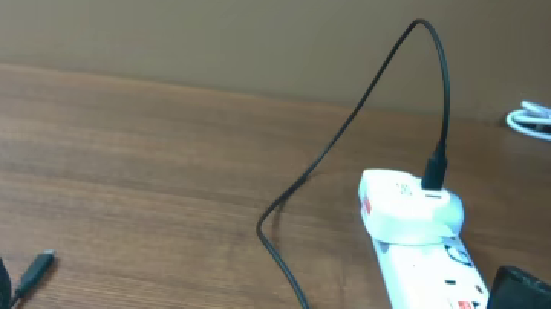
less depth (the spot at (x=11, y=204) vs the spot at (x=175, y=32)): The spot at (x=11, y=204).
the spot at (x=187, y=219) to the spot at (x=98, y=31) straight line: 31.9 centimeters.
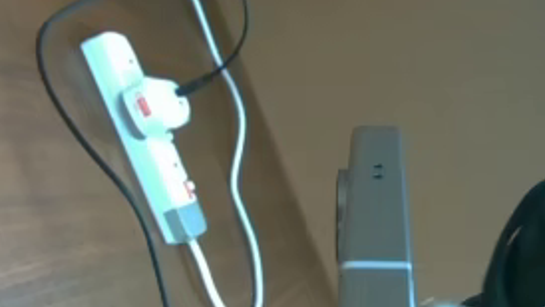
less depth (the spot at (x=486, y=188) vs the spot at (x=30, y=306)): The spot at (x=30, y=306).
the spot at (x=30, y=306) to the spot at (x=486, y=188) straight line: 67.4 centimeters.
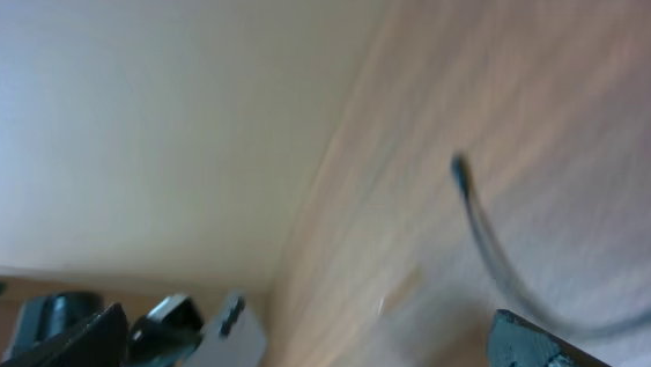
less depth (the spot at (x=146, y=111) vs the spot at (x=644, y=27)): The spot at (x=644, y=27).
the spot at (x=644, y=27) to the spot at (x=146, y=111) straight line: 65.5 centimeters.
